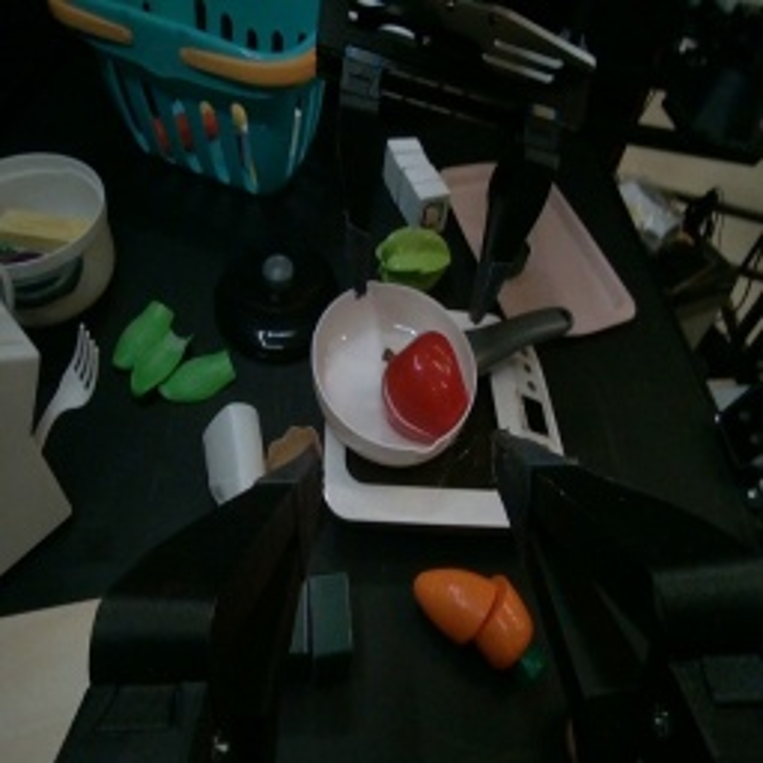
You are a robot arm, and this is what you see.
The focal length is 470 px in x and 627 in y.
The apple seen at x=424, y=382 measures 5 cm across.
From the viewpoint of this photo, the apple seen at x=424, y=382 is 29 cm away.
